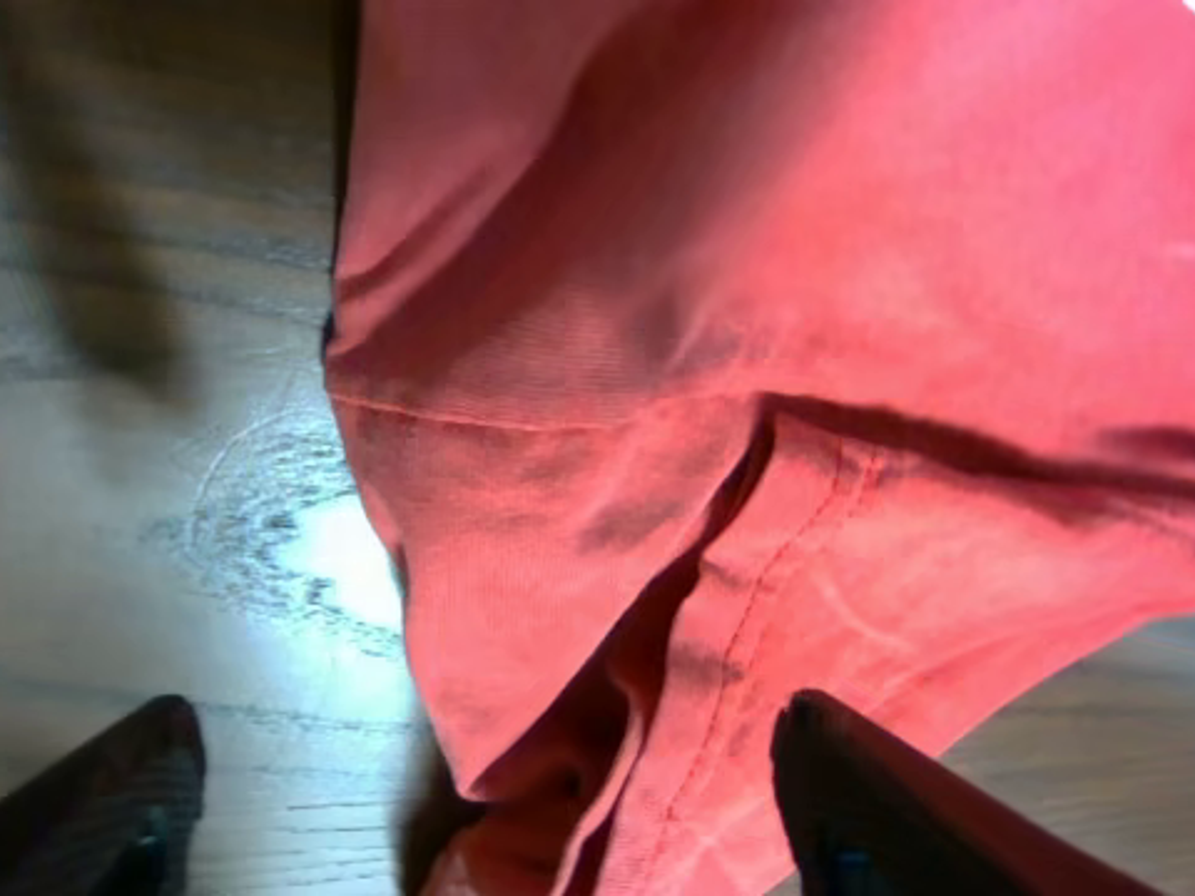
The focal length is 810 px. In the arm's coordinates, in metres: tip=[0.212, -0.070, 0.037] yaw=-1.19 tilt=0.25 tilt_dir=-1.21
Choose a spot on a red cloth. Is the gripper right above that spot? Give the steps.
Red cloth: at (802, 362)
Where the gripper would land: (426, 552)
Gap right in the image ≈ 0.068 m
Gap up in the image ≈ 0.024 m
Image right, in the arm's axes = (cos(yaw), sin(yaw)) = (cos(-1.19), sin(-1.19)) = (0.372, -0.928)
Image up, in the arm's axes = (-sin(yaw), cos(yaw)) = (0.928, 0.372)
Move = gap right × image right + gap up × image up = 0.068 × (0.372, -0.928) + 0.024 × (0.928, 0.372) = (0.048, -0.054) m
Target = tip + move = (0.212, -0.070) + (0.048, -0.054) = (0.260, -0.124) m
Distance to move = √(0.048² + (-0.054)²) = 0.072 m
Lined up (within 0.02 m)? 0.072 ≥ 0.02, so no
